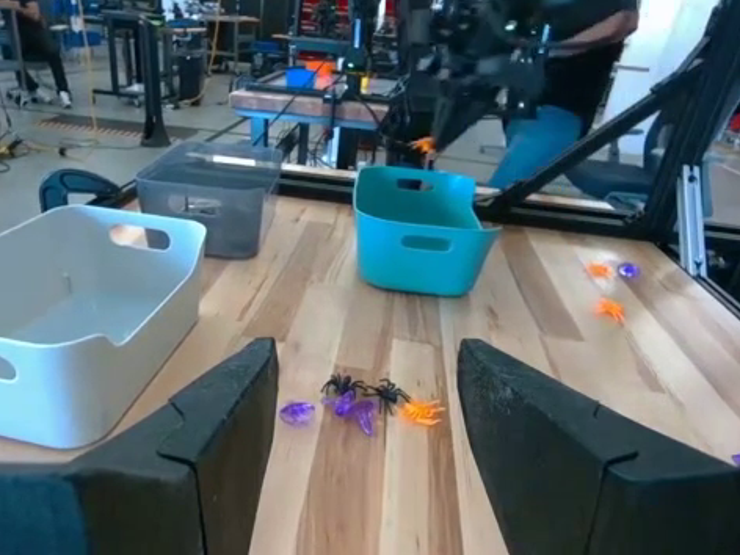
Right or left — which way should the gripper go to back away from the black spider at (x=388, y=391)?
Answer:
left
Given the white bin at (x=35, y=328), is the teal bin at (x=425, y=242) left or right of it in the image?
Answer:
right
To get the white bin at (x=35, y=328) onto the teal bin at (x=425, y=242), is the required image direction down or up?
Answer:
up
